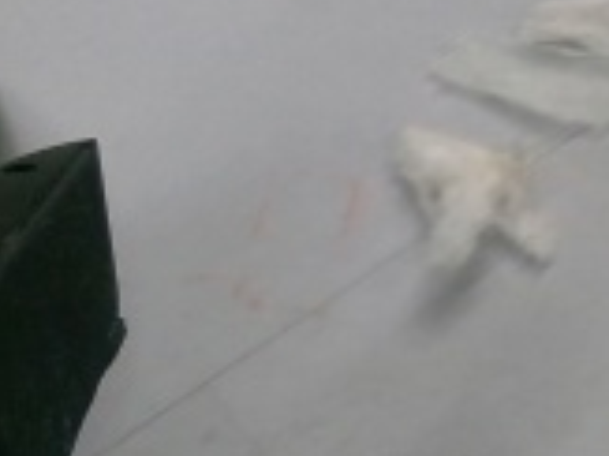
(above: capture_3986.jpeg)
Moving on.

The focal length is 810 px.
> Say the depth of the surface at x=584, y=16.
Roughly 9.7 inches
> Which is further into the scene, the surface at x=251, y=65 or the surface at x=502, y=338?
The surface at x=251, y=65
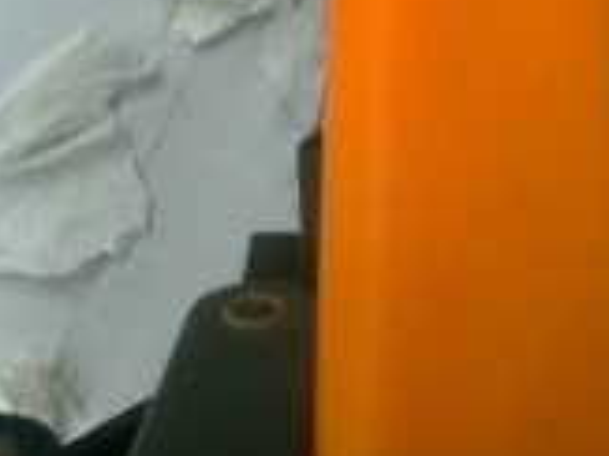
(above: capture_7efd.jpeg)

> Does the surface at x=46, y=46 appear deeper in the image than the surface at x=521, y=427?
Yes
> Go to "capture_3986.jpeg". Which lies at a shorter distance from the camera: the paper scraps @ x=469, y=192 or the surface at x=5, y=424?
The surface at x=5, y=424
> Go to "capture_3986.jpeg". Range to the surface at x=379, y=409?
Roughly 7.1 inches
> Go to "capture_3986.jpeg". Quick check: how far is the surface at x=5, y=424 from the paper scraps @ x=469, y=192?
Roughly 5.9 inches
